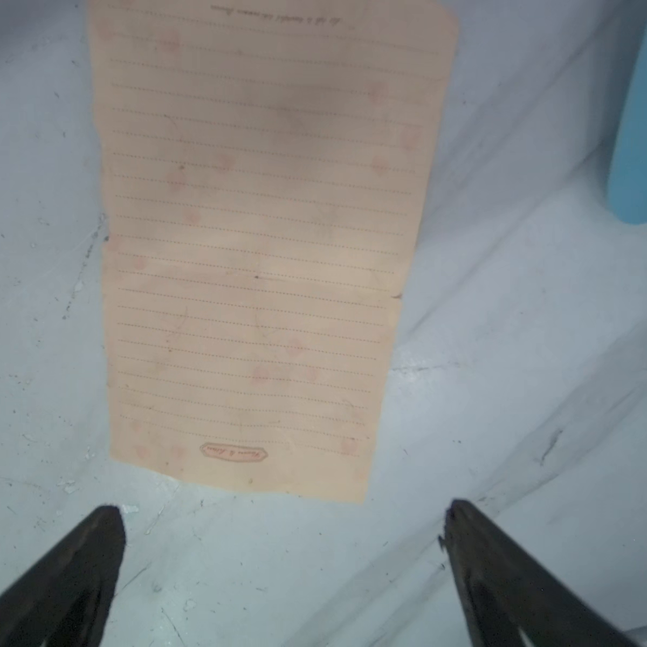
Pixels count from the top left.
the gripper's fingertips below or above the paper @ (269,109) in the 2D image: Below.
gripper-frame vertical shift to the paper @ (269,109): 92 mm up.
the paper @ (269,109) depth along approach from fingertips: 108 mm.
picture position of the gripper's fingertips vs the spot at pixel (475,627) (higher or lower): Higher.
